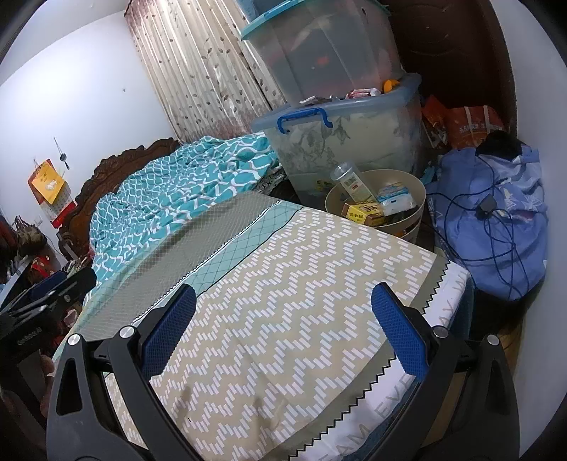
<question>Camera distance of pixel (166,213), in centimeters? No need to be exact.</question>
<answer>81 centimeters, roughly.</answer>
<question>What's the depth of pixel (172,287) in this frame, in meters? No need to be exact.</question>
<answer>Pixel (172,287) sits about 0.40 meters away.</answer>
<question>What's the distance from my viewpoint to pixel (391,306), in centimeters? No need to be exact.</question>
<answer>Somewhere near 9 centimeters.</answer>
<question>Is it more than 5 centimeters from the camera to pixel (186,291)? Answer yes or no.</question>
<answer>yes</answer>
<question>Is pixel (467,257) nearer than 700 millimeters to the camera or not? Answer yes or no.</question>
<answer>yes</answer>
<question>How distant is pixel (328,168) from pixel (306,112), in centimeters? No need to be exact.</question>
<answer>It's about 18 centimeters.</answer>
